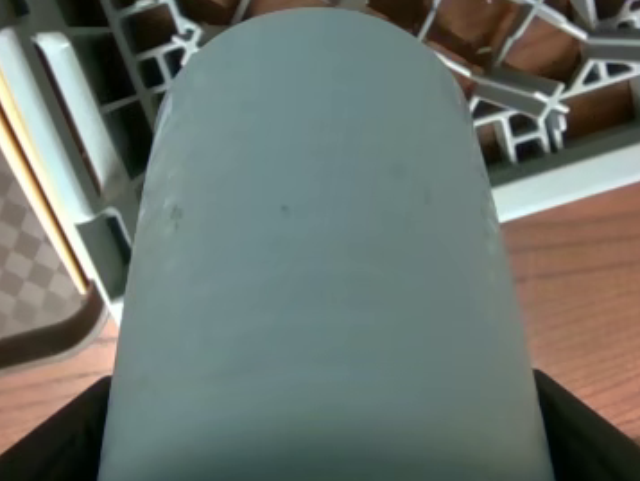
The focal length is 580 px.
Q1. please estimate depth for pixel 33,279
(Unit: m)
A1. Maybe 0.305 m.

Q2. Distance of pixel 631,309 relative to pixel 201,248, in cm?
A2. About 30.8 cm, straight-line.

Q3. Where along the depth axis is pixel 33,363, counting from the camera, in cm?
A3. Pixel 33,363 sits about 31.2 cm away.

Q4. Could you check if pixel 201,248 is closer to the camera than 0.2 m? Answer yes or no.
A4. Yes

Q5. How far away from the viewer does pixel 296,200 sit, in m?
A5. Pixel 296,200 sits about 0.076 m away.

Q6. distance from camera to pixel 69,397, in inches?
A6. Maybe 13.2 in.

